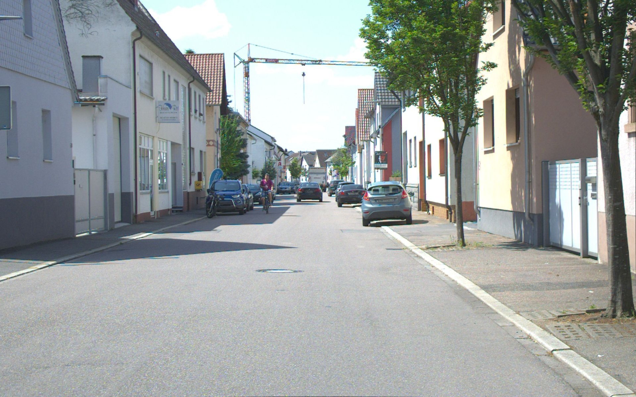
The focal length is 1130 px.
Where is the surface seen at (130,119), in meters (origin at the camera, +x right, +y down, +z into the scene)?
(-6.50, -2.62, 39.77)

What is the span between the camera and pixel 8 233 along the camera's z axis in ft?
79.9

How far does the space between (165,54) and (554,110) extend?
84.3ft

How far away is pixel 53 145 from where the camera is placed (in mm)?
28419

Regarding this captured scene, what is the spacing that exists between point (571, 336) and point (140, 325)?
4412mm

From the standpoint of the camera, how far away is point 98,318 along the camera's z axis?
12558 millimetres

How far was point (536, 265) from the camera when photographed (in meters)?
19.0

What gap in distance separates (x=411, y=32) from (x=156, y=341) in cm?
1358

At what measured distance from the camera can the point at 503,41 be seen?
2848 centimetres

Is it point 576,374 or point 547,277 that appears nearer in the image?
point 576,374

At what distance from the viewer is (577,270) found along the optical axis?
58.8ft

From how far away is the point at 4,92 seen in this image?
2170 cm

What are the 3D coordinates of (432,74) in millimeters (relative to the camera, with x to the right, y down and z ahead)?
(2614, -2681, 25497)

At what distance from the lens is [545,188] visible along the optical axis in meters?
23.5

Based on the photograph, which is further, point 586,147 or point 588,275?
point 586,147

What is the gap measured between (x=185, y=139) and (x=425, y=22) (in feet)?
95.3

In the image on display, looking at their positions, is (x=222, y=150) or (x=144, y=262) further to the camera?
(x=222, y=150)

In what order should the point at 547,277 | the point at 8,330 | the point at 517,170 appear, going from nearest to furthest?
the point at 8,330 < the point at 547,277 < the point at 517,170

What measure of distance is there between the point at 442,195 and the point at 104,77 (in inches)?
571

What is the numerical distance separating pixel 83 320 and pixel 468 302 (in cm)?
482

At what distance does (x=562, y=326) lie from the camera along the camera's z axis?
1163 cm

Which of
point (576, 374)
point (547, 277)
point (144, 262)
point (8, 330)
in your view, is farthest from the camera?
point (144, 262)

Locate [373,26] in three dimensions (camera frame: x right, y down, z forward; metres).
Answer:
(1.24, -3.61, 24.47)
